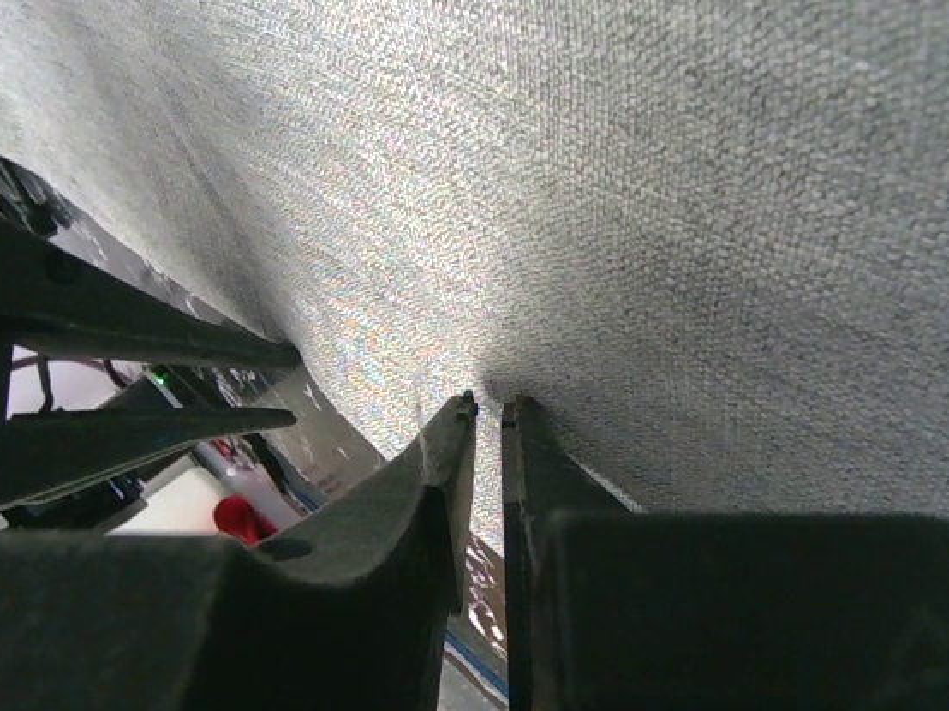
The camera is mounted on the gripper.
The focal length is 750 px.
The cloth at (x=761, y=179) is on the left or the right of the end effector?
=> Right.
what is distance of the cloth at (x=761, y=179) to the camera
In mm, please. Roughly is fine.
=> About 85 mm.
